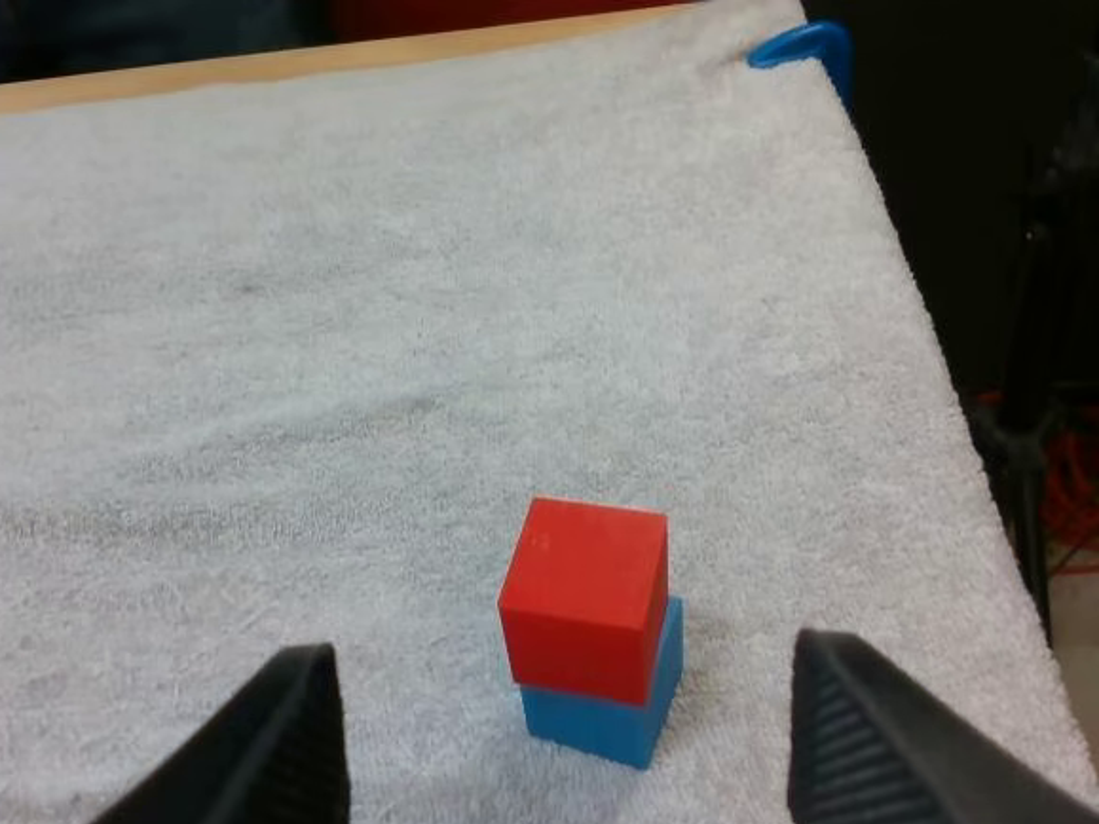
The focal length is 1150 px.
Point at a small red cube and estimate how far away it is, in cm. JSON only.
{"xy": [587, 583], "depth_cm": 30.9}
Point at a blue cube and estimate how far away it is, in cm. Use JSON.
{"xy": [619, 731], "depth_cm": 34.1}
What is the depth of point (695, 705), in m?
0.371
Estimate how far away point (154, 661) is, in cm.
40.6
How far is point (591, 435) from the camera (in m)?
0.457
